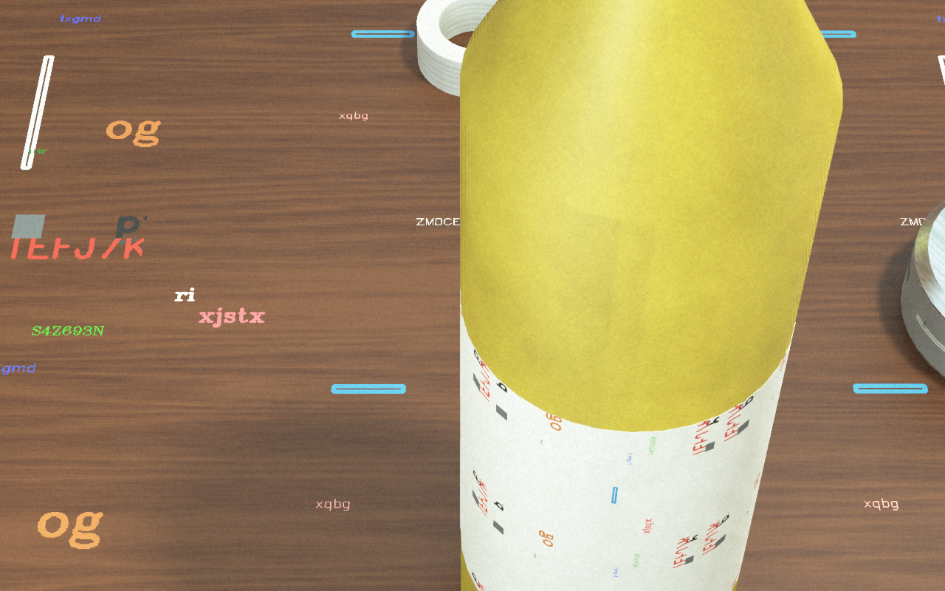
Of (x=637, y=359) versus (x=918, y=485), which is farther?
(x=918, y=485)

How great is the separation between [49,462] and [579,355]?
0.877ft

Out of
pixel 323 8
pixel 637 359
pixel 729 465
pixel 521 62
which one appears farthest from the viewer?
pixel 323 8

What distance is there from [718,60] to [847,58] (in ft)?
1.315

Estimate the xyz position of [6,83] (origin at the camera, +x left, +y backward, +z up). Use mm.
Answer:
(192, -754, 87)

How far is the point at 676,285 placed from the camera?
1.347 ft

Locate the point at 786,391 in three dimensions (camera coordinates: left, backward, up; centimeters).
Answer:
(-11.2, -65.5, -3.4)

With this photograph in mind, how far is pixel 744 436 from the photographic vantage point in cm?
47.5

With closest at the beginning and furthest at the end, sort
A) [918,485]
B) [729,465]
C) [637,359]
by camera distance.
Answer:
1. [637,359]
2. [729,465]
3. [918,485]

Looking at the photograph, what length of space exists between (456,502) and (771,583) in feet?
0.356

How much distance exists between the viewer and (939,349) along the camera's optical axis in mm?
648

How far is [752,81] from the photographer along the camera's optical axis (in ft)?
1.271

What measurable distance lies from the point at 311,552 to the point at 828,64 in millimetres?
276

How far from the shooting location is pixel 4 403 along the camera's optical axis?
25.59 inches

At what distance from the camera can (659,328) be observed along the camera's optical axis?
42.2 centimetres

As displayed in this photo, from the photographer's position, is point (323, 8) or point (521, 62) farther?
point (323, 8)

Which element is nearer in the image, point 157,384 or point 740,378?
point 740,378

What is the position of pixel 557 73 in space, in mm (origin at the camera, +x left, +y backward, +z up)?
(-18, -390, 47)

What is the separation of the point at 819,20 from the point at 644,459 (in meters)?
0.370

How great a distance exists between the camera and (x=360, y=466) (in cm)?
63.3

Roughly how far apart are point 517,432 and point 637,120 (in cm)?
11.5

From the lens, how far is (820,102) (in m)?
0.405

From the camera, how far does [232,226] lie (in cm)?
70.4
